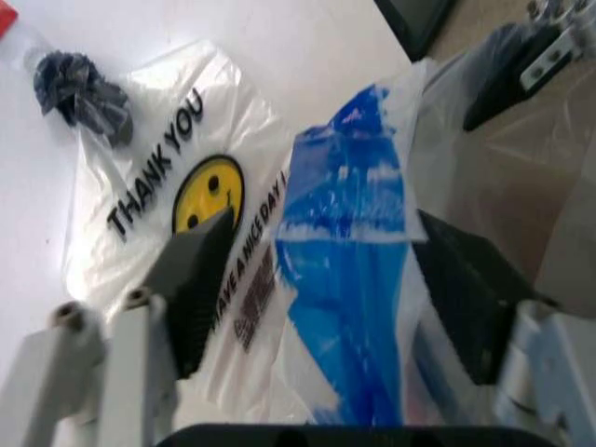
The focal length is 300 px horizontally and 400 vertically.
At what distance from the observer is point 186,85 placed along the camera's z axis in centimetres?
40.9

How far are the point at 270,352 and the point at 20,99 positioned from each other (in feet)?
1.256

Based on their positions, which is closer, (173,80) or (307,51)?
(173,80)

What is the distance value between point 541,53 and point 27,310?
19.60 inches

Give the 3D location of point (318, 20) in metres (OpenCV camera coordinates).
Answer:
(0.043, -0.295, 0.572)

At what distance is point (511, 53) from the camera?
0.199 m

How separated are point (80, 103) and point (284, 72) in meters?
0.308

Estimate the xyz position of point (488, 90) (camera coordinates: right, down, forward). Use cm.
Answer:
(13.5, -7.1, 20.9)

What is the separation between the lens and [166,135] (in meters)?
0.404

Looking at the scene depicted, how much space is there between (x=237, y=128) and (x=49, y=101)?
0.215m

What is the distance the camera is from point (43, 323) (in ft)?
1.107

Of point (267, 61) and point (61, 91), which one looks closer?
point (61, 91)

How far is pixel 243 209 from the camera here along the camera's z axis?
1.473ft

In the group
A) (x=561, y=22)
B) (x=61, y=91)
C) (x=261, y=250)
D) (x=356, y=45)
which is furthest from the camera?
(x=356, y=45)

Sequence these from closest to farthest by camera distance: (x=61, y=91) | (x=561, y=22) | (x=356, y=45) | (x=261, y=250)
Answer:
(x=561, y=22)
(x=61, y=91)
(x=261, y=250)
(x=356, y=45)

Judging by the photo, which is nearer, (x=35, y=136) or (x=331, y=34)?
(x=35, y=136)

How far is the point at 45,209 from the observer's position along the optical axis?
0.344 metres

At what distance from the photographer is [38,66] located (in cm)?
33.9

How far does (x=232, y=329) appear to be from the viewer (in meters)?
0.418

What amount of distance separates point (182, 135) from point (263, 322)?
8.98 inches

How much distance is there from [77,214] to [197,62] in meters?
0.211

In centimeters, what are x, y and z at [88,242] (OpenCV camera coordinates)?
(-23.8, 1.4, 34.4)

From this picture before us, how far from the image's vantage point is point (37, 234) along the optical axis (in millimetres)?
339
